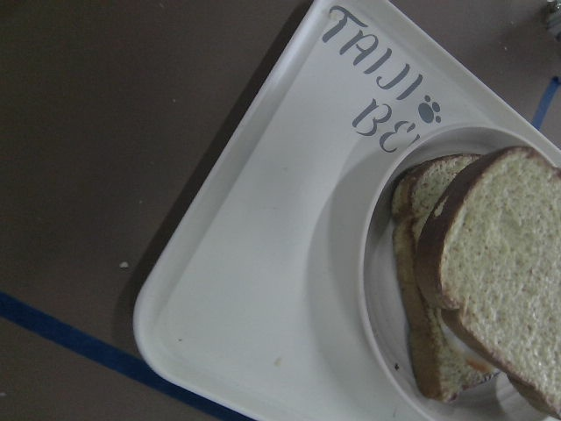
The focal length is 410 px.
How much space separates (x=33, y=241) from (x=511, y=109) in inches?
12.65

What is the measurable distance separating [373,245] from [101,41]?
19.3cm

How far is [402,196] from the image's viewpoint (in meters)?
0.252

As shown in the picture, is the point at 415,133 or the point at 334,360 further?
the point at 415,133

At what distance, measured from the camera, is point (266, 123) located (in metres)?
0.240

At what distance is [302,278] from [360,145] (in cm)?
9.4

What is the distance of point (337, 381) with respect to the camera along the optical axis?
0.239 m

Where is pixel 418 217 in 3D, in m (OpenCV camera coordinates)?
(0.084, 0.003, 0.248)

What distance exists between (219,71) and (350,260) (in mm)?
136

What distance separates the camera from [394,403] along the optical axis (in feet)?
0.823

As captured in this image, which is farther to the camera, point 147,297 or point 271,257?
point 271,257

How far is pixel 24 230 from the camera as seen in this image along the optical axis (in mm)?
192

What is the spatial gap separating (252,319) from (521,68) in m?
0.290

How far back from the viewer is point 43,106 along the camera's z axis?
20.1 centimetres

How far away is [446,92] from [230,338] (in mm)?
224

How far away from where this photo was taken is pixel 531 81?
1.078 feet

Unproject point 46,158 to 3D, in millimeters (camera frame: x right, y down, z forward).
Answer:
(-114, -27, 199)

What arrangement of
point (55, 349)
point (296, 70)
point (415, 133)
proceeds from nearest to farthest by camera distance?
point (55, 349), point (296, 70), point (415, 133)

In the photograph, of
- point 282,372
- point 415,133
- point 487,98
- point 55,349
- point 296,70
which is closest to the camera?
point 55,349

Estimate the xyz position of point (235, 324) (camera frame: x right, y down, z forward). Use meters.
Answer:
(-0.025, 0.061, 0.222)

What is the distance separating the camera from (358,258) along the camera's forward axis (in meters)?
0.253

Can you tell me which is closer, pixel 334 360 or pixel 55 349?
pixel 55 349

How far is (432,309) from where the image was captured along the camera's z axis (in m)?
0.244
